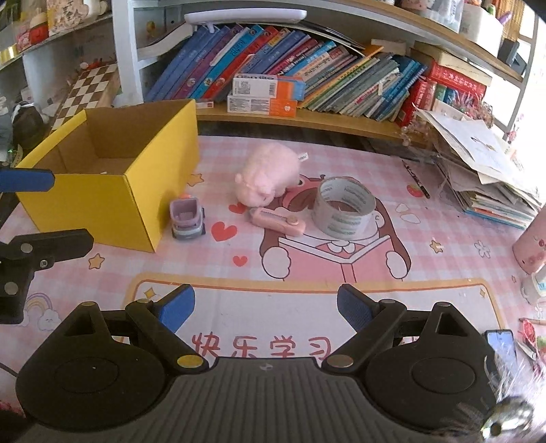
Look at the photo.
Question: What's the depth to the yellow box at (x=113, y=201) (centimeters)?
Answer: From the viewpoint of this photo, the yellow box at (x=113, y=201) is 23.0 cm away.

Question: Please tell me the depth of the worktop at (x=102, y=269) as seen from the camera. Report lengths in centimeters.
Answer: The camera is separated from the worktop at (x=102, y=269) by 26.7 cm.

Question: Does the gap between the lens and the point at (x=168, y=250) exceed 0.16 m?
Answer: yes

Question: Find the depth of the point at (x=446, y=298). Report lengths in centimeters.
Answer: From where the picture was taken, the point at (x=446, y=298) is about 26.5 cm away.

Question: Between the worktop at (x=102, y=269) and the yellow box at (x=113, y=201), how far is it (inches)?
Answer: Measured point to point, the yellow box at (x=113, y=201) and the worktop at (x=102, y=269) are 3.8 in apart.

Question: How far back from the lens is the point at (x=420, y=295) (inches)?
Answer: The distance from the camera to the point at (x=420, y=295) is 10.7 in.

